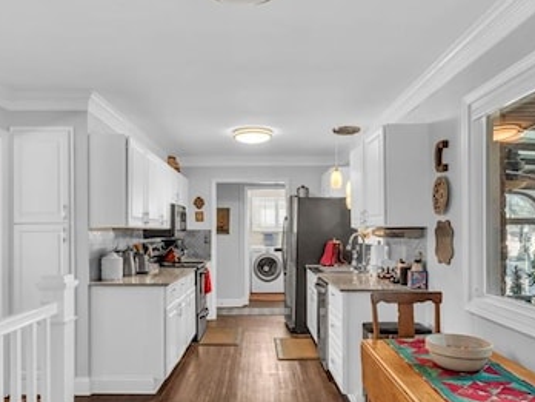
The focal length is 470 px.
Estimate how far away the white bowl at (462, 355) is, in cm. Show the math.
Edges: (425, 349), (492, 354)
Actual size ≈ 27.3 cm
Apparent size = √((492 - 425)² + (354 - 349)²) = 67 px
Distance from the camera = focal length × actual size / apparent size = 470 × 27.3 / 67 = 191.5 cm
